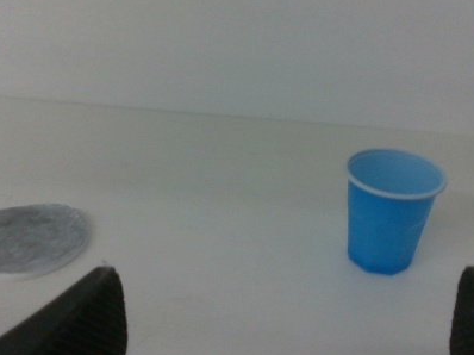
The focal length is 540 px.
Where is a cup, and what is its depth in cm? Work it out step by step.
Position in the image: (398, 181)
Endpoints: (396, 150), (396, 272)
Size in pixels = 272 - 150 = 122 px
Real size ≈ 9.0 cm
Depth = focal length * real size / size in pixels = 540 * 9.0 / 122 = 39.8 cm
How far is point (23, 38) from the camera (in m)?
0.626
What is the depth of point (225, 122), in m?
0.641
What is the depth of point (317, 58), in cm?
60.9
